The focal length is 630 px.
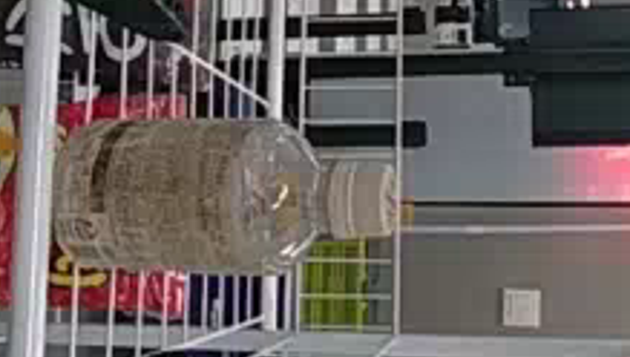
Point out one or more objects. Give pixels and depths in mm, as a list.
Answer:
- cream cap (363, 200): 238 mm

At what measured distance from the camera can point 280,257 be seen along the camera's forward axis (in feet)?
0.809

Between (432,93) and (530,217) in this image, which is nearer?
(530,217)

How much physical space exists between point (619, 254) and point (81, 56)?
1820 mm

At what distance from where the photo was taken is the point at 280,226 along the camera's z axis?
0.787 feet

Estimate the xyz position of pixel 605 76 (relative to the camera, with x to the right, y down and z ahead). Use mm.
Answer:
(666, -238, 1348)

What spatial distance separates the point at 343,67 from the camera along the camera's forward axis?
145.7cm

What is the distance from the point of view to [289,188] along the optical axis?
0.241 m

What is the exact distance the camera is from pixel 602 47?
4.362 ft

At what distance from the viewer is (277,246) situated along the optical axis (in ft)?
0.795

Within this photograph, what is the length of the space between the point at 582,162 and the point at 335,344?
1.770 meters

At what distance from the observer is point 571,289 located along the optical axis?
191.7 centimetres

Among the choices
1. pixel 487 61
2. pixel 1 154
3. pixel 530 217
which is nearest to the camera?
pixel 1 154

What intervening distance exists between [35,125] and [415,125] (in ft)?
4.826

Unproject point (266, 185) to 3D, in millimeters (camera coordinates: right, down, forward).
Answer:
(-17, 3, 238)

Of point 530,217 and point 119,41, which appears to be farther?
point 530,217

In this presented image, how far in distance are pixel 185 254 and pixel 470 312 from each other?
1905mm

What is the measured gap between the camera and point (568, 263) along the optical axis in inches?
75.98
